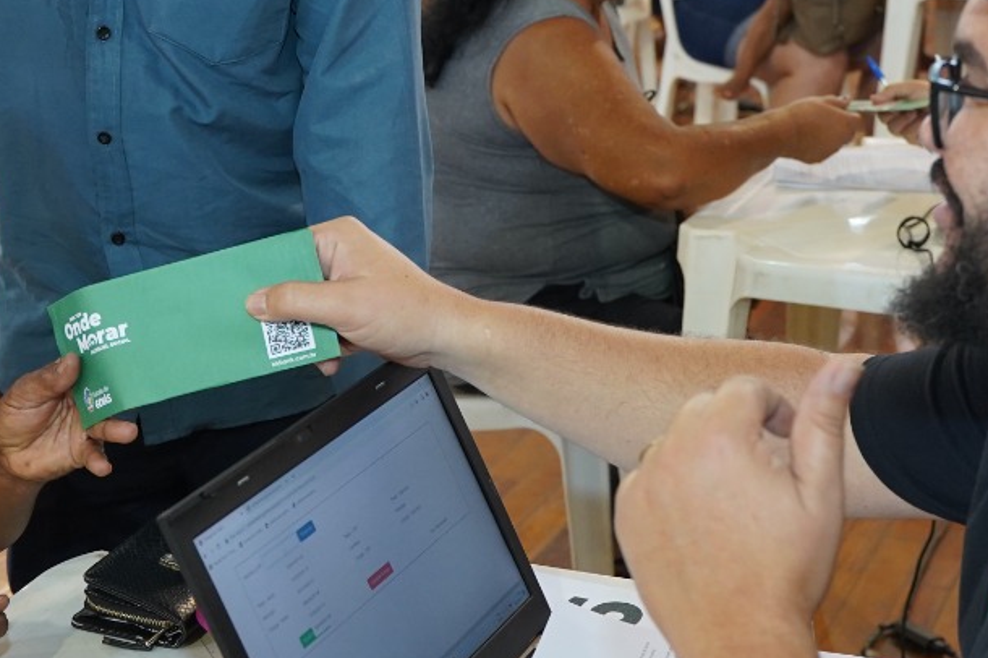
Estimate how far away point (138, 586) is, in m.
1.788
